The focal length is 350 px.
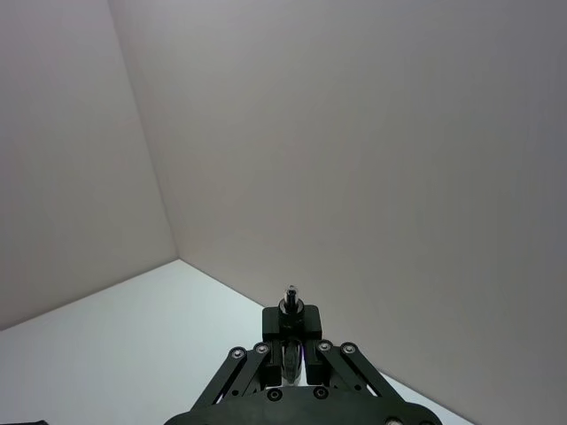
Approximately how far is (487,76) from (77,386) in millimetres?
628

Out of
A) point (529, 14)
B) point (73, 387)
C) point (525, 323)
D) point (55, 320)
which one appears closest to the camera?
point (529, 14)

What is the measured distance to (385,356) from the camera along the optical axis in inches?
17.02

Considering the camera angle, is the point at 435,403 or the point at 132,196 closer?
the point at 435,403

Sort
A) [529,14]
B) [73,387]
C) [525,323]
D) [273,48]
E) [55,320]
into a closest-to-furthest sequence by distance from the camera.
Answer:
[529,14] → [525,323] → [273,48] → [73,387] → [55,320]

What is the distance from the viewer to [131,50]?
2.048 ft

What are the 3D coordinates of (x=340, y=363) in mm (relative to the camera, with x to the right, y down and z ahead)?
(24, 66, 152)

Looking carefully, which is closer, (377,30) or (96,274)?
(377,30)

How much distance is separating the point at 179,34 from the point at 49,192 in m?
0.375

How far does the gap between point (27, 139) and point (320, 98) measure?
521mm

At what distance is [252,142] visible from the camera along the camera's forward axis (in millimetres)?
476

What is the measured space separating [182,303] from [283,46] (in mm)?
480

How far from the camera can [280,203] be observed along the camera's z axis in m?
0.477

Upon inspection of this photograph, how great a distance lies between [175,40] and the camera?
0.516m

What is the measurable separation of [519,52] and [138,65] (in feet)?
1.976

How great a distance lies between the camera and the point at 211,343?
1.796 feet

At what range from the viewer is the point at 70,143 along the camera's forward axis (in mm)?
633

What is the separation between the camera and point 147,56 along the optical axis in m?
0.592

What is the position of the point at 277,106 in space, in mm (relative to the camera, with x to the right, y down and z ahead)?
(-9, -127, 416)

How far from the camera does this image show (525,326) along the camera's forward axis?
29.4 centimetres

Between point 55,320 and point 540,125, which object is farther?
point 55,320

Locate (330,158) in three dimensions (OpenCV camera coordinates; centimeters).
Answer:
(5.0, -6.0, 38.4)

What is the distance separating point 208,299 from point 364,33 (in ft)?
1.703
